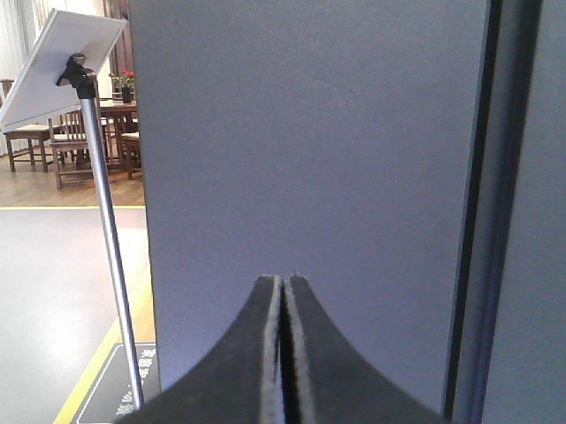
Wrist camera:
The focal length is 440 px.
please estimate depth for point (77, 71)
Measure in inches.
approx. 28.4 inches

Can you estimate how far point (221, 102) is from point (20, 400)? Measure in inches.
approx. 58.7 inches

What's the camera depth reading for point (181, 383)? Measure in inches.
approx. 2.7 inches

how far away is point (465, 88) from the camera in this shot
Measure in inches.
approx. 18.9 inches

Depth of point (487, 28) from the viewer? Measure in inches.
approx. 18.0 inches

Would you say point (457, 148) is behind point (20, 400), depth-wise, from the camera's view?
no

